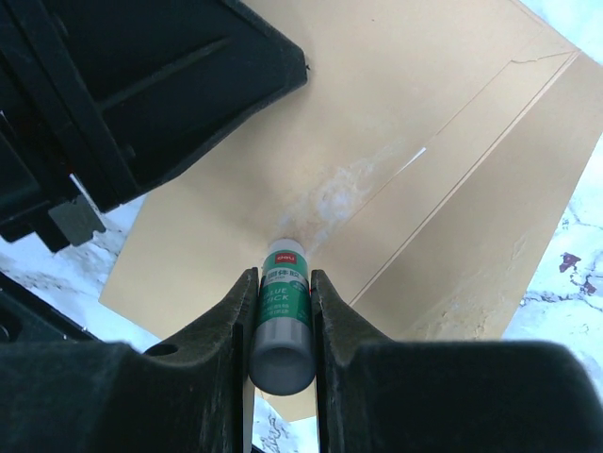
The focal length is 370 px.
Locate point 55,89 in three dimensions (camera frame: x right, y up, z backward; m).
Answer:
(-0.049, 0.028, -0.072)

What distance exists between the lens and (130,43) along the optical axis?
91 mm

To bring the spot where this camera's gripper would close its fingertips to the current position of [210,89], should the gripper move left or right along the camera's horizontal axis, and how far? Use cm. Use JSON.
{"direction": "left", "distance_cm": 2.2}

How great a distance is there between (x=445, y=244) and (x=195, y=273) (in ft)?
0.40

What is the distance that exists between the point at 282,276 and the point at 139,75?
3.03 inches

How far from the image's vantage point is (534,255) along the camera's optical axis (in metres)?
0.16

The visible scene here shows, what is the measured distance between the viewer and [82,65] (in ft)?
0.28

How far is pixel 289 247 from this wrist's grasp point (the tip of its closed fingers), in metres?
0.01

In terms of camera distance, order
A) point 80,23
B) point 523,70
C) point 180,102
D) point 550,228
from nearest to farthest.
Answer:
point 80,23 < point 180,102 < point 523,70 < point 550,228

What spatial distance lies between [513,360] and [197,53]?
0.341 ft

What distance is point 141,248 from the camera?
189 mm

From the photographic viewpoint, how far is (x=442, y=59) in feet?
0.44

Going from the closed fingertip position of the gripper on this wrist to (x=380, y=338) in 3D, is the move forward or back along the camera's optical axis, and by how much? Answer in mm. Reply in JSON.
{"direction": "back", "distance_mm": 69}

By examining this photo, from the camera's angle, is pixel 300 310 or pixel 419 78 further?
pixel 419 78

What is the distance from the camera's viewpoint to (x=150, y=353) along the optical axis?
0.07 metres

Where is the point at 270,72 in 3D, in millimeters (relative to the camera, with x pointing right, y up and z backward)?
(-11, 52, -123)

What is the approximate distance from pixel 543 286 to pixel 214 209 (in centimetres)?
15.4

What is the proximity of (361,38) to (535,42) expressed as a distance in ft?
0.20

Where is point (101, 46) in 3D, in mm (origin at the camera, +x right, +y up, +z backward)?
(-48, 43, -87)

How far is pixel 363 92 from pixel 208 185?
0.258 ft

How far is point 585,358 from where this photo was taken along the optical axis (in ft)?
0.58

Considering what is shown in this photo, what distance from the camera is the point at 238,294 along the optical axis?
112 millimetres

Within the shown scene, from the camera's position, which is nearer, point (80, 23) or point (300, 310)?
point (80, 23)

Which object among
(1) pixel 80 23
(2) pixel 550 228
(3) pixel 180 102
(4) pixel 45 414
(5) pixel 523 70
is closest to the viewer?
(4) pixel 45 414

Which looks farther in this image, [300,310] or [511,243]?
[511,243]

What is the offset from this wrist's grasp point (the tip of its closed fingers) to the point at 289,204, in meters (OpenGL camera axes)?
(-0.001, 0.031, -0.016)

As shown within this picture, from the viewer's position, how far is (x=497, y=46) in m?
0.13
